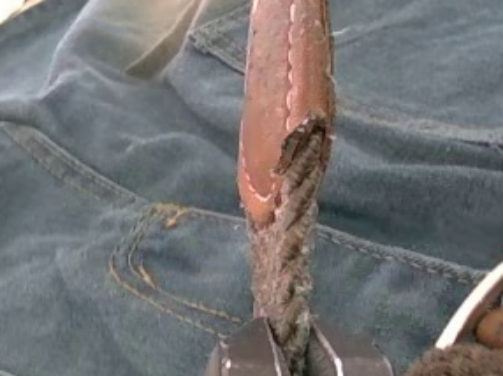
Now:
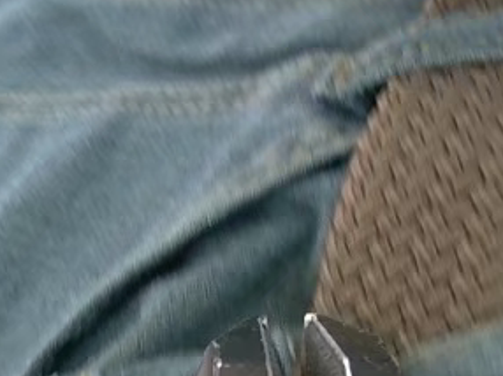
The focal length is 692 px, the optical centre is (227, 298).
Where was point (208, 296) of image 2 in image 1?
out of view
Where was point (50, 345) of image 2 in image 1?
out of view
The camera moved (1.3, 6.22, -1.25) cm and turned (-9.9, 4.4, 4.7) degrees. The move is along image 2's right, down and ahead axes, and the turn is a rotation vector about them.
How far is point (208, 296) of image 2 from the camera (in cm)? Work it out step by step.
Match in image 1: out of view, so can't triangulate
Estimated depth ≈ 11.3 cm
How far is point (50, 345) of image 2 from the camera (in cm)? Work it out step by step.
Match in image 1: out of view, so can't triangulate
Estimated depth ≈ 12.4 cm
